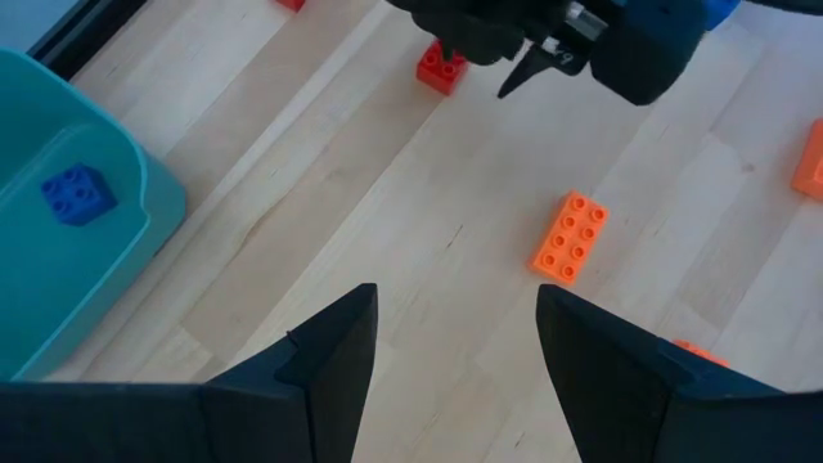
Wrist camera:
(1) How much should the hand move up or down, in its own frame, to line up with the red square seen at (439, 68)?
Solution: up 6.7 centimetres
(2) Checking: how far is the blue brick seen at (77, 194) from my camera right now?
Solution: about 29.0 centimetres
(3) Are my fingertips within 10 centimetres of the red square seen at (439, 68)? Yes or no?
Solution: no
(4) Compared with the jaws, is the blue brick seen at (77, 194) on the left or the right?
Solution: left
